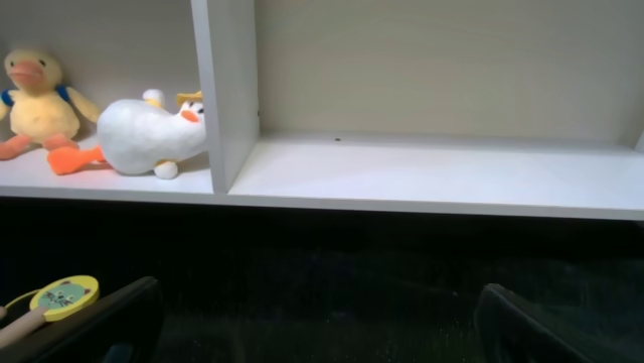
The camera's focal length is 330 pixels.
Must the end effector translate rightward to align with the yellow duck plush at 45,124? Answer yes or no. Answer: No
What forward distance along the gripper's pointing direction separates the fingertips from the white goose plush at 151,137, in centimetres? Answer: 22.8
How big is the sideways gap from the hand to the white goose plush at 151,137, and which way, in centimetres? Positive means right. Answer: -17.0
Still short of the yellow duck plush at 45,124 after the jaws advance 20 centimeters straight ahead? Answer yes or no. Answer: Yes
